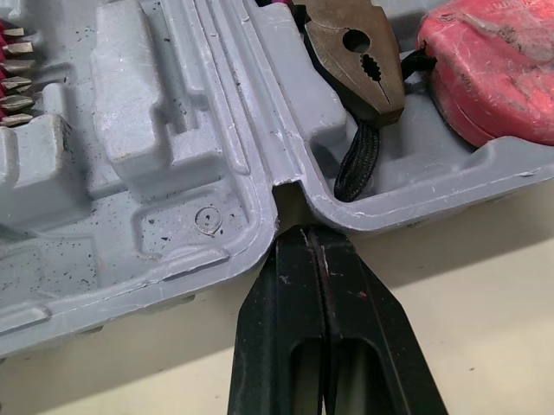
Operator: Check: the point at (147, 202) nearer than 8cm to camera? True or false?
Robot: False
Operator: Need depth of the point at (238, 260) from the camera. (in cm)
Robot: 7.6
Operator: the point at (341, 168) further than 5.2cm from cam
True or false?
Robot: True
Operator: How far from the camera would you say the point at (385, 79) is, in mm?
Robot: 99
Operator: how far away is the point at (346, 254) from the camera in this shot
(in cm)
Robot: 7.7
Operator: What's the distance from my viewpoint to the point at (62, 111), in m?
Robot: 0.103
